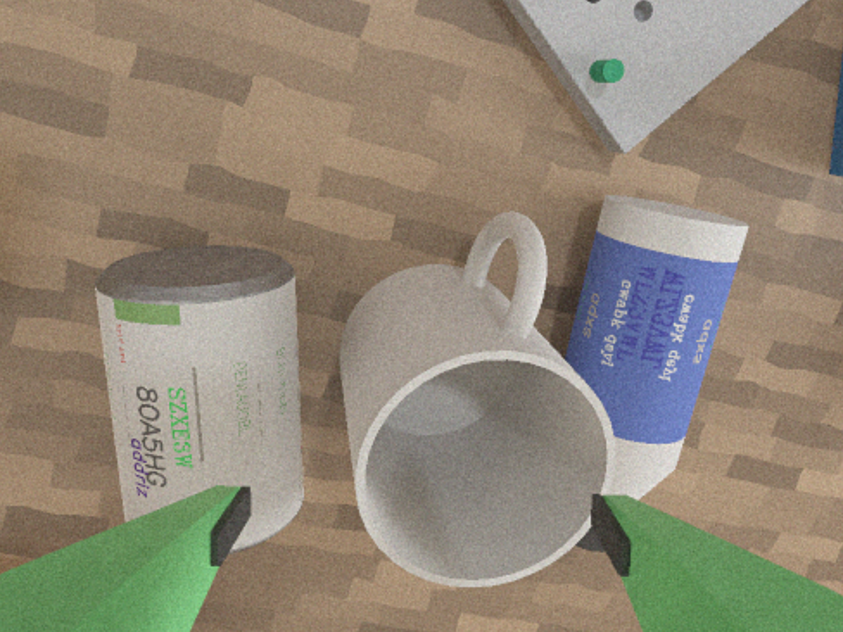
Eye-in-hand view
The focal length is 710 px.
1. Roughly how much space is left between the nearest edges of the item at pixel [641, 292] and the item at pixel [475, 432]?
0.5 in
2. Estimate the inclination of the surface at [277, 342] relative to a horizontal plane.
55°
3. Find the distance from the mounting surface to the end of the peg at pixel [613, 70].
0.6 in
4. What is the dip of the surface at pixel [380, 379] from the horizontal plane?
90°
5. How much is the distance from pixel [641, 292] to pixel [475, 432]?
4.2 in
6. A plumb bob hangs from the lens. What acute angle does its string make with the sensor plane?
70°
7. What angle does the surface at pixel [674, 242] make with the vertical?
67°
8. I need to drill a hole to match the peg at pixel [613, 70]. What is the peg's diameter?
0.4 in
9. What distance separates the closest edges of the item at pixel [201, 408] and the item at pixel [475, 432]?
0.7 in
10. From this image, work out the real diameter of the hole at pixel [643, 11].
0.3 in
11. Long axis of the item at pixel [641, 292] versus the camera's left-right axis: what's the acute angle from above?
80°
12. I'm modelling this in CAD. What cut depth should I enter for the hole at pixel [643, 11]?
0.3 in
